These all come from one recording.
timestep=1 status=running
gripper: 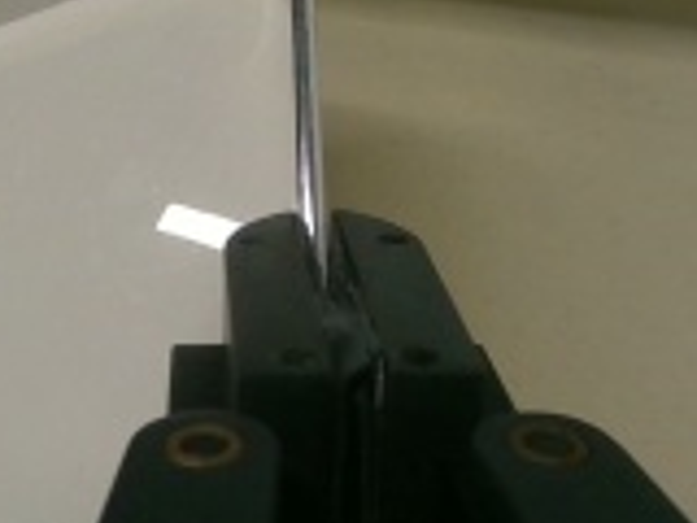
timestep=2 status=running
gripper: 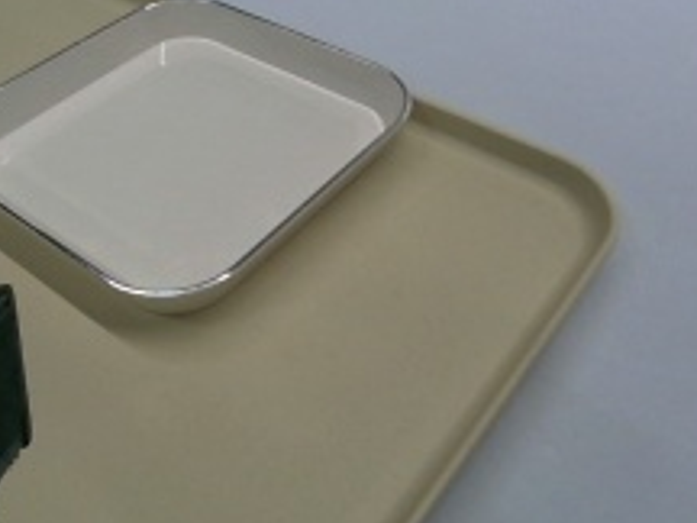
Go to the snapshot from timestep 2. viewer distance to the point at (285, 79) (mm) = 326
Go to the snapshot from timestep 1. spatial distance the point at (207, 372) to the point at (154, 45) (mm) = 109
